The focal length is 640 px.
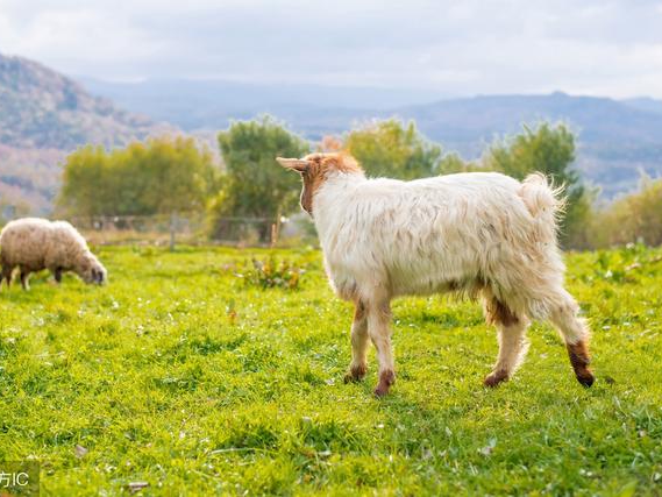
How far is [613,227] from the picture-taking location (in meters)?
59.5

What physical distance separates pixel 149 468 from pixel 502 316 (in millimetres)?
4012

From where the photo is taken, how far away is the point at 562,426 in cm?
533

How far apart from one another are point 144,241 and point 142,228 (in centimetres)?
509

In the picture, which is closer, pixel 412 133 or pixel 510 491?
pixel 510 491

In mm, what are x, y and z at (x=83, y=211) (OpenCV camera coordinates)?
(-24978, -3754, 64536)

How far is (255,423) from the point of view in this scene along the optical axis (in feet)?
18.7

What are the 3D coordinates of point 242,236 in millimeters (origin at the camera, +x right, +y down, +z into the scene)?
(-5101, -672, 37097)

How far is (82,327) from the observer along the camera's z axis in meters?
9.03

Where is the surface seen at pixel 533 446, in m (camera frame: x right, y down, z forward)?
(1.59, 1.55, 5.09)

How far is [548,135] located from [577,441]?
53.6 m

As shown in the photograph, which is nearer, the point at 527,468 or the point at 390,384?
the point at 527,468

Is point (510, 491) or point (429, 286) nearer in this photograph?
point (510, 491)

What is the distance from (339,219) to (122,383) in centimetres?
298

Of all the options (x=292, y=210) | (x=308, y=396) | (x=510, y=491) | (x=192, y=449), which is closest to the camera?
(x=510, y=491)

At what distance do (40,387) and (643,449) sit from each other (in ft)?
19.1

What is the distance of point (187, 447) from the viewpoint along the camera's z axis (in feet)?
18.2

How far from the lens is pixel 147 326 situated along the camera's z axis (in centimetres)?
919

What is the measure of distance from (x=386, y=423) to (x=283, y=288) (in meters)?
6.53

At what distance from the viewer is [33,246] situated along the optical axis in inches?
582

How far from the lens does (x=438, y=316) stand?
985cm

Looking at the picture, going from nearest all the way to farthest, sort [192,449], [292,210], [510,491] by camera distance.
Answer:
[510,491] < [192,449] < [292,210]

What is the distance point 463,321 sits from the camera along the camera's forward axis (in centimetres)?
968
